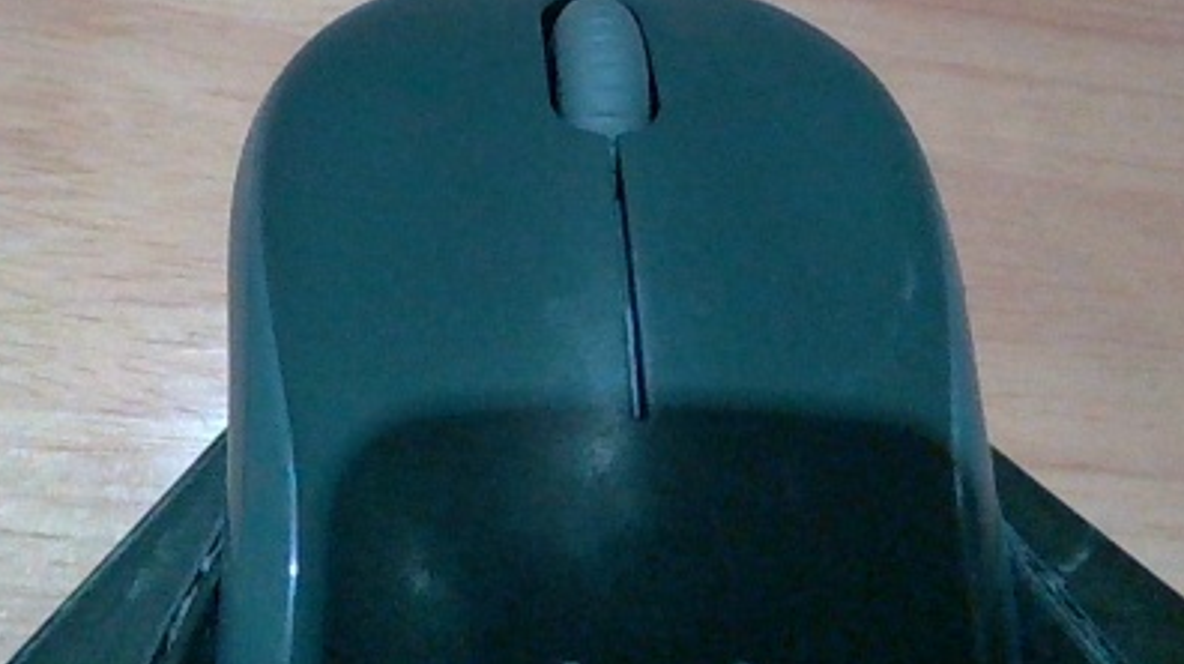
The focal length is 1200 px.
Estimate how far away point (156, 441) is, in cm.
12.0
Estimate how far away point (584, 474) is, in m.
0.074
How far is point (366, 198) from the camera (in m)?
0.086
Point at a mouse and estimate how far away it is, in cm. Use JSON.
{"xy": [620, 557], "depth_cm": 7.2}
